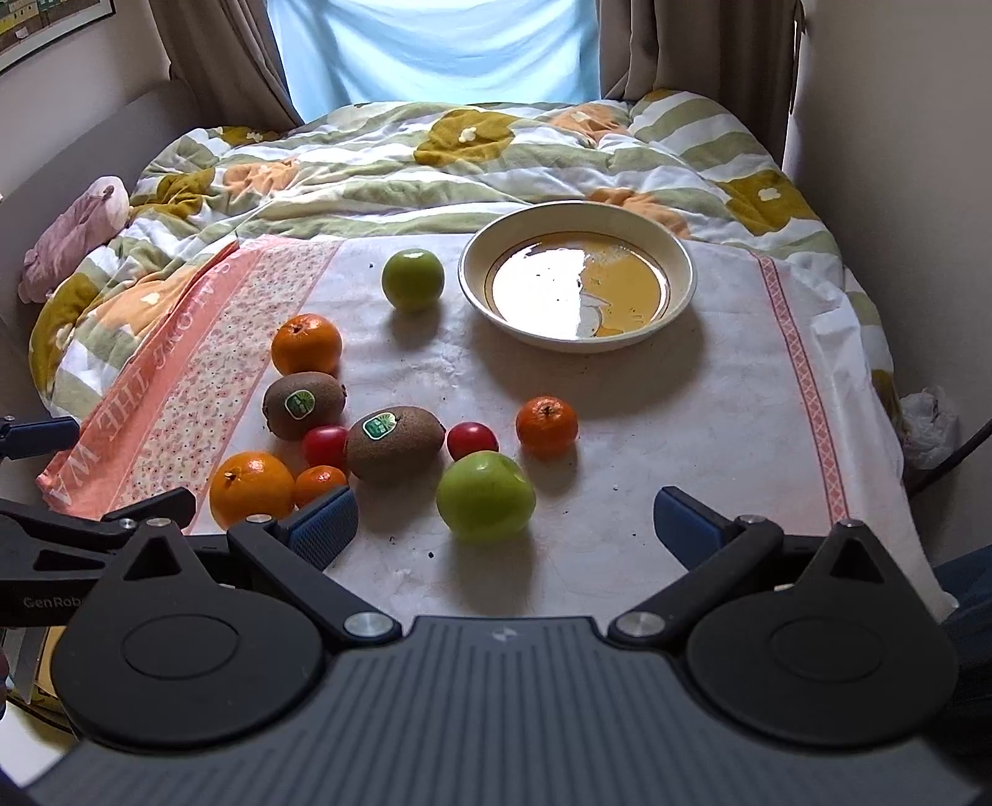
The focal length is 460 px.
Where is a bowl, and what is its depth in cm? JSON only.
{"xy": [552, 312], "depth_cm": 38.1}
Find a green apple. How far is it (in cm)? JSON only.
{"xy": [487, 499], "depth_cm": 24.0}
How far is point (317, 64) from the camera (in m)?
1.350
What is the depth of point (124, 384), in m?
0.338
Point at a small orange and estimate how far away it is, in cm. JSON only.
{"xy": [545, 421], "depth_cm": 28.6}
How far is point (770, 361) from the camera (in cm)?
33.4
